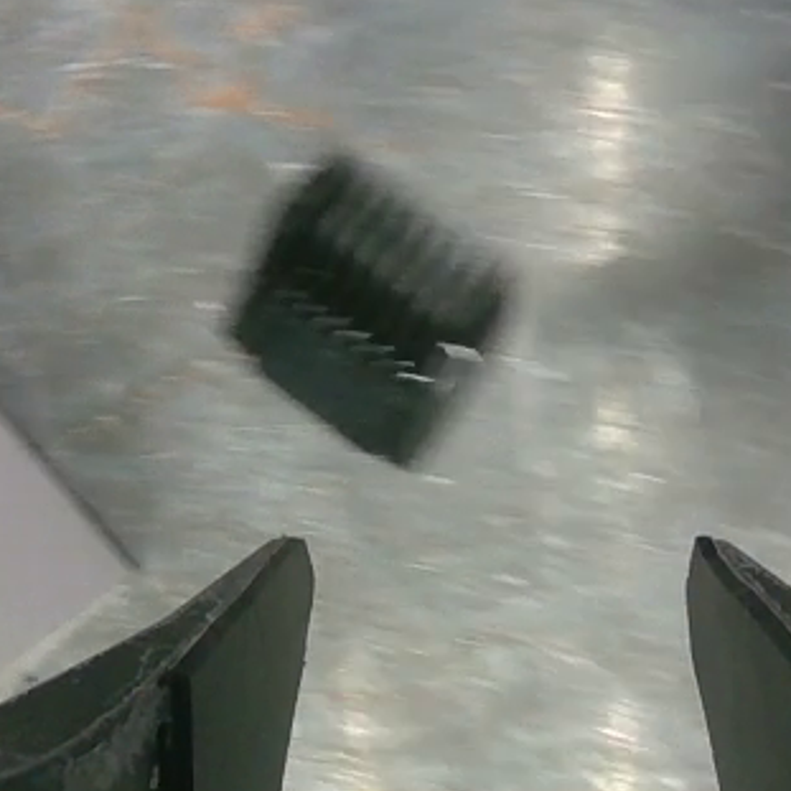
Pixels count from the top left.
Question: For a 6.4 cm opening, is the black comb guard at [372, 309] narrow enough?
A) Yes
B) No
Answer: A

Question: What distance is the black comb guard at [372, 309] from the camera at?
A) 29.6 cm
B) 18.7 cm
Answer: B

